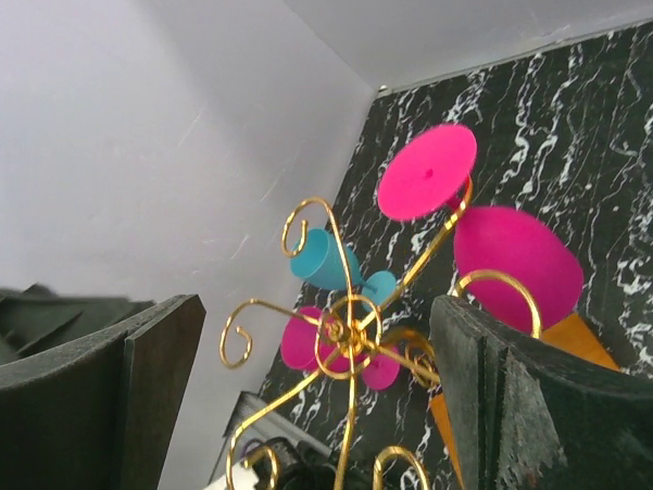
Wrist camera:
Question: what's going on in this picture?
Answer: a gripper's two dark jaws are over a curly gold wire rack holding pink and blue plastic cups or glasses, with a black marbled surface and a pale wall behind it.

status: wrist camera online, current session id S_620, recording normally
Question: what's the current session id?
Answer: the current session id is S_620.

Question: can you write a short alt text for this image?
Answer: a gold wire rack with pink and blue cups on a black marbled surface, seen between two dark gripper jaws.

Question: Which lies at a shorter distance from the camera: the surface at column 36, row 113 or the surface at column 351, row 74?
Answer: surface at column 36, row 113

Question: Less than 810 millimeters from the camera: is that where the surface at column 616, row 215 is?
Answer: Yep.

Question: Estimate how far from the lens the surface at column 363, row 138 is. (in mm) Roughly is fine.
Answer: 946

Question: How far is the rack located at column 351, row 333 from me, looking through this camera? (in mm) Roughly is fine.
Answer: 281

